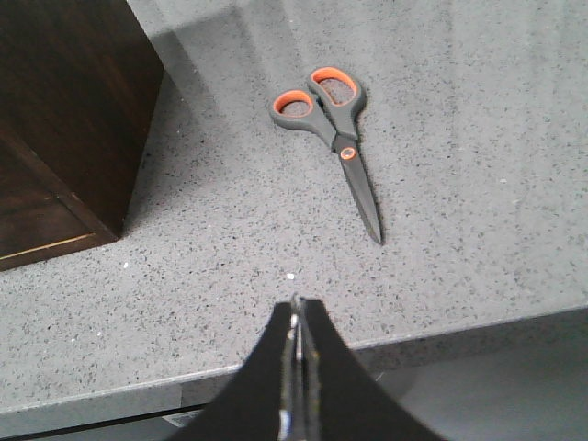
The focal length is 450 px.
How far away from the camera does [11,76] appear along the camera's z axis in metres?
0.277

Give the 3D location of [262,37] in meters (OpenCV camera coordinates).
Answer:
(-0.039, -0.194, 0.505)

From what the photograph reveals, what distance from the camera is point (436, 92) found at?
35.6cm

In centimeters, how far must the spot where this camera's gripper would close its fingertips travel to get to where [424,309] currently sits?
14.5

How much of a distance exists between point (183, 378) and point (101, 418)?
0.079m

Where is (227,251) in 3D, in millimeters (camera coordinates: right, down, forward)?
(-49, 28, 313)

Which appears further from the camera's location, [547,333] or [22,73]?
[22,73]

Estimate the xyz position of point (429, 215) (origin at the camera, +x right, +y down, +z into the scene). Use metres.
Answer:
(0.083, 0.003, 0.282)

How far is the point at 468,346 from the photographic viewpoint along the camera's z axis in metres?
0.245

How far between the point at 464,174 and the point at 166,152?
0.846 feet

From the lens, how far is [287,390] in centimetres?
7.5

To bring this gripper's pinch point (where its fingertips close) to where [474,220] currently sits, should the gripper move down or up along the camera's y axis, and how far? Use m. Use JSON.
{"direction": "up", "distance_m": 0.026}

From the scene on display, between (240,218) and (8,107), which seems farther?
(240,218)

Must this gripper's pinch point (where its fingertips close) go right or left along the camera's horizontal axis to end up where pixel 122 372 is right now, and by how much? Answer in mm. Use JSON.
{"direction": "left", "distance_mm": 107}

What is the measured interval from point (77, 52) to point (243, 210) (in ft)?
0.574

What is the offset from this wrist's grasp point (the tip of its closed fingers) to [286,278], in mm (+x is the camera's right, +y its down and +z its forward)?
(-8, 11, 166)

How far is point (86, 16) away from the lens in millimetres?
366

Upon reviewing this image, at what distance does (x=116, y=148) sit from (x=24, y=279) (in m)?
0.125

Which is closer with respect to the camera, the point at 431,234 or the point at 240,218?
the point at 431,234

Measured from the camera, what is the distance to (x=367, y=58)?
416 millimetres

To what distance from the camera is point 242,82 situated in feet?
1.494

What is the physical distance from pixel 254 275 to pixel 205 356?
0.058m

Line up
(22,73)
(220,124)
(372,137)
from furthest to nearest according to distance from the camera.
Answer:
(220,124)
(372,137)
(22,73)

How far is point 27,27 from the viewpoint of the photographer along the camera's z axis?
0.298 meters

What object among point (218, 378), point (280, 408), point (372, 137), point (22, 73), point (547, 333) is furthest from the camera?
point (372, 137)

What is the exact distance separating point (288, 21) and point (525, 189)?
0.344 meters

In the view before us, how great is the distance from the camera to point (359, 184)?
307 mm
